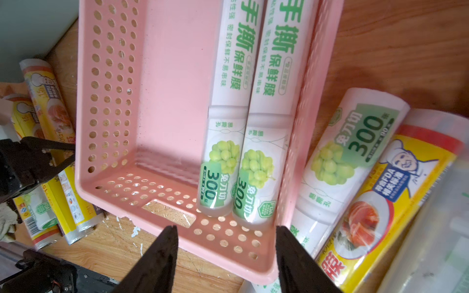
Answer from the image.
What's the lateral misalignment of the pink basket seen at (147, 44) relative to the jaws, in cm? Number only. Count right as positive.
-13
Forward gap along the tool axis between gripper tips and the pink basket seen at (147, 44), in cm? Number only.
22
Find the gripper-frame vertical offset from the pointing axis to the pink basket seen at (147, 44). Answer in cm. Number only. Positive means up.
10
